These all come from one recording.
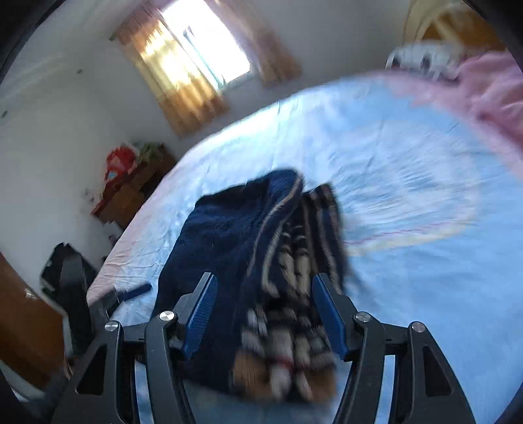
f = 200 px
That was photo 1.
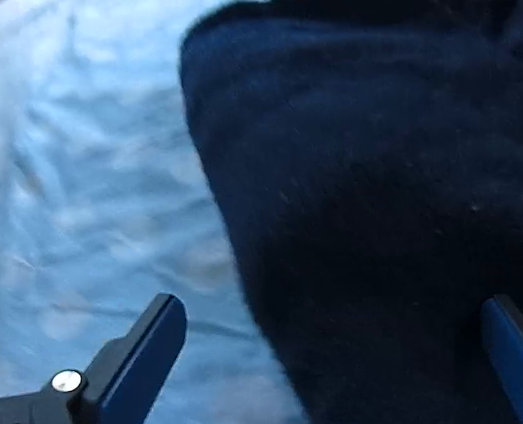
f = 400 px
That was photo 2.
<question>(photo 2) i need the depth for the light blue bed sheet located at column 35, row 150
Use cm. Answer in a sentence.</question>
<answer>The camera depth at the light blue bed sheet located at column 35, row 150 is 29.0 cm.</answer>
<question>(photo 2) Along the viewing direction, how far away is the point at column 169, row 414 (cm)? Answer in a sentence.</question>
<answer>The point at column 169, row 414 appears at a camera distance of 14.2 cm.</answer>
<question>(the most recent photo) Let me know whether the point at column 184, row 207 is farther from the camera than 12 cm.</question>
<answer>Yep</answer>
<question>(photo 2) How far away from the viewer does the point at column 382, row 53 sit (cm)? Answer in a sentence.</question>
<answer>The point at column 382, row 53 lies at roughly 18.7 cm from the camera.</answer>
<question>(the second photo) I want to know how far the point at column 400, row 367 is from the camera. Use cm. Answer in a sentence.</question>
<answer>The point at column 400, row 367 is at a depth of 10.7 cm.</answer>
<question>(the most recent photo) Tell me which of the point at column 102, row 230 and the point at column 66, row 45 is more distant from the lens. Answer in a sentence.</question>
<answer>Seen from the camera, of the point at column 102, row 230 and the point at column 66, row 45 the further one is the point at column 66, row 45.</answer>
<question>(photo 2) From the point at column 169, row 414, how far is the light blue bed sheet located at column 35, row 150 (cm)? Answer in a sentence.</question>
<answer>The real-world distance between the point at column 169, row 414 and the light blue bed sheet located at column 35, row 150 is approximately 24.7 cm.</answer>
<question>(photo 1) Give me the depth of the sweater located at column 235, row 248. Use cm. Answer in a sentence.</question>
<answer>Looking through the camera, the sweater located at column 235, row 248 is about 22.0 cm away.</answer>
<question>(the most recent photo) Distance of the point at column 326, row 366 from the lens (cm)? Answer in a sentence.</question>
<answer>Relative to the camera, the point at column 326, row 366 sits at a depth of 11.6 cm.</answer>
